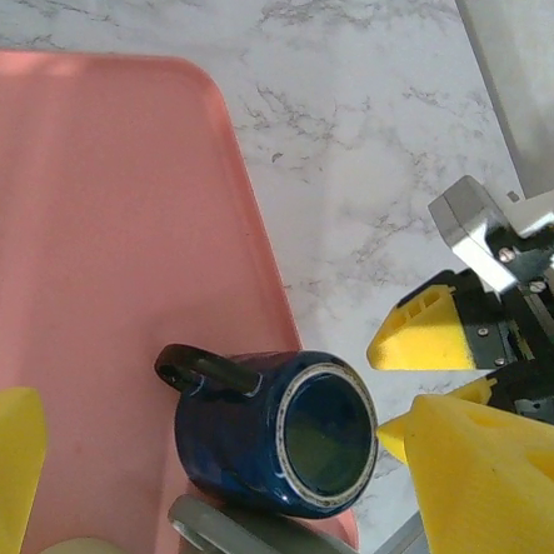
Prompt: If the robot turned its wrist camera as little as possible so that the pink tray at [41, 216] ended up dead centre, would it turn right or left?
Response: Left

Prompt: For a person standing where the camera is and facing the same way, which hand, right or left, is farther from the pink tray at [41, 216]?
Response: Right

